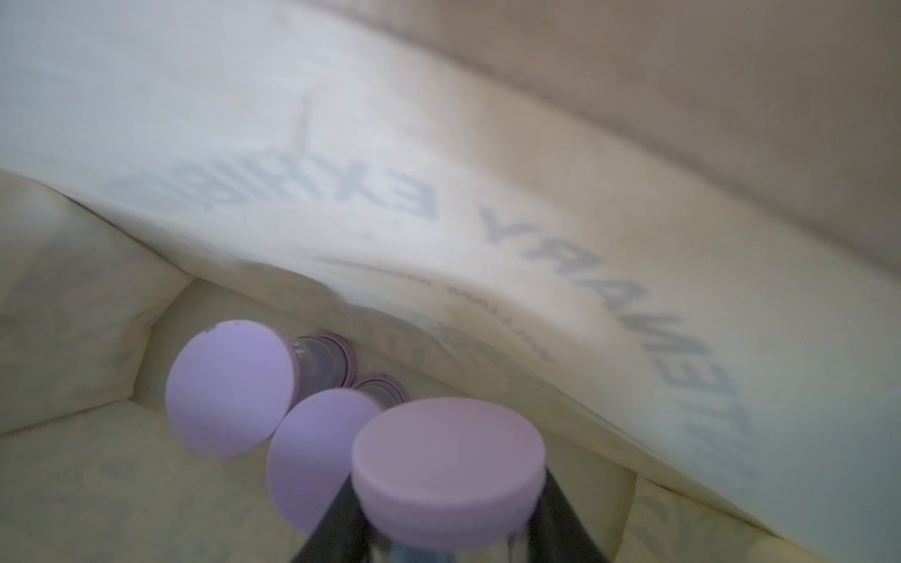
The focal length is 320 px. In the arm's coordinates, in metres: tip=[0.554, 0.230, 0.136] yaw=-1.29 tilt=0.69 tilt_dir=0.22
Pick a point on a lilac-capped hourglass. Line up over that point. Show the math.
Lilac-capped hourglass: pixel (446, 449)
Spot straight below the gripper: (450, 459)
Offset right in the image: about -0.003 m
Offset up in the image: about 0.010 m
Image right, in the arm's axes = (cos(yaw), sin(yaw)) = (cos(-1.29), sin(-1.29)) = (0.277, -0.961)
Image up, in the arm's axes = (-sin(yaw), cos(yaw)) = (0.961, 0.277)
Move = offset right * image right + offset up * image up = -0.003 * (0.277, -0.961) + 0.010 * (0.961, 0.277) = (0.009, 0.006) m
Target = tip + move = (0.554, 0.230) + (0.009, 0.006) = (0.563, 0.236) m
Length of the move = sqrt(0.009^2 + 0.006^2) = 0.011 m
Lined up to begin with (within 0.02 m)? 0.011 < 0.02, so yes
